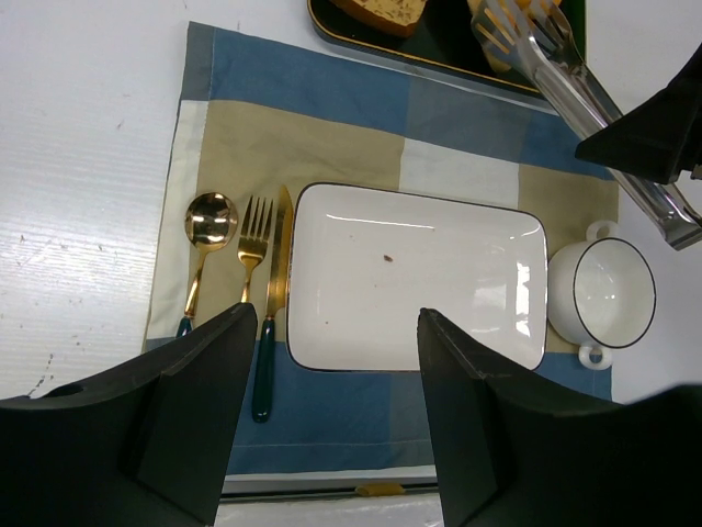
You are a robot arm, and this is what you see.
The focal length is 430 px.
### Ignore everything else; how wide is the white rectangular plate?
about 15.2 cm

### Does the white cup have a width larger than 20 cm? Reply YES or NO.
NO

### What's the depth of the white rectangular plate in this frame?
about 38.6 cm

